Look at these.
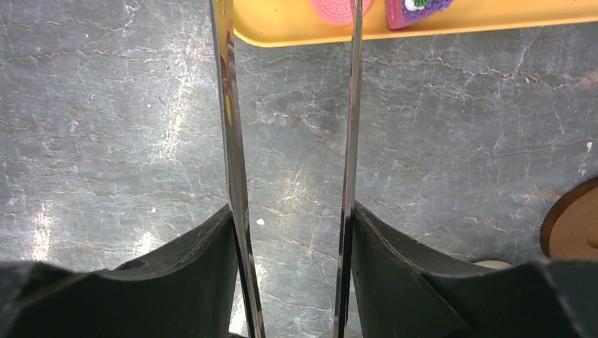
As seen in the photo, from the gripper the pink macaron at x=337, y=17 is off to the right.
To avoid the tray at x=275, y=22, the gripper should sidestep right.
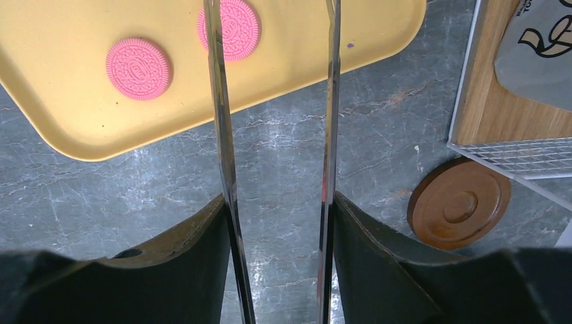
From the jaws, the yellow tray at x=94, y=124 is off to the left as seen in the photo.
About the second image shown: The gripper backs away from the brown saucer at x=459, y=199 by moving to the left.
